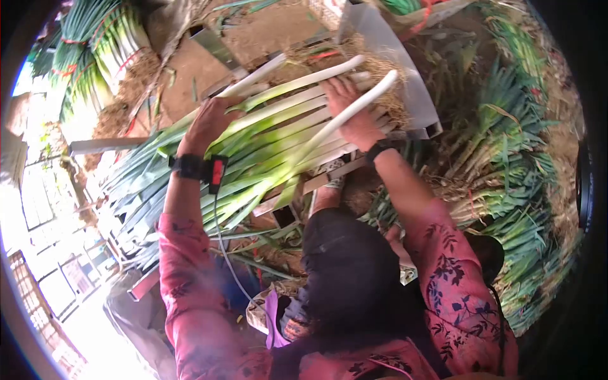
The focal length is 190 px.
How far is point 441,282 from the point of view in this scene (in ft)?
0.60

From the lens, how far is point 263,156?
0.40 meters

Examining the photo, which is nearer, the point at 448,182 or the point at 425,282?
the point at 425,282

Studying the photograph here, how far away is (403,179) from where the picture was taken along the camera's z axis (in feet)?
0.96

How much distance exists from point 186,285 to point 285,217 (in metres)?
0.48

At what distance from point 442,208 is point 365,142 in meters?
0.20

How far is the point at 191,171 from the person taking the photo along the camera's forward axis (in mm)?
269

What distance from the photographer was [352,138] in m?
0.37

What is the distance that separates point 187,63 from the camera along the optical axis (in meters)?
0.56

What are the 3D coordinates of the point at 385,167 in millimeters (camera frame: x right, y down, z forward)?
(158, -32, 315)

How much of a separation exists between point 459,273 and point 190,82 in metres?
0.90

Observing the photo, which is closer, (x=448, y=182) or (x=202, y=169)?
(x=202, y=169)

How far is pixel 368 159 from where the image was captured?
349mm

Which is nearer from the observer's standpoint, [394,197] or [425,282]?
[425,282]

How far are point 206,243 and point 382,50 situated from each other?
1.553ft

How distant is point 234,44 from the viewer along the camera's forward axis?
0.54 m

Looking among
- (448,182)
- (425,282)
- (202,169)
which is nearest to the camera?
(425,282)

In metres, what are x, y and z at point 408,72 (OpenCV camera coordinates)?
(0.200, -0.201, 0.262)

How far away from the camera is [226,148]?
378mm

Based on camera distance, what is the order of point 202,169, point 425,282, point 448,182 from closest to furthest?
point 425,282 < point 202,169 < point 448,182

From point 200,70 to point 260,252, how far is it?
0.72 meters

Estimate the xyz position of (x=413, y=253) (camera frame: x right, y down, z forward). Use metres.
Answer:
(0.191, 0.112, 0.259)

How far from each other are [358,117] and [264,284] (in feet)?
2.35
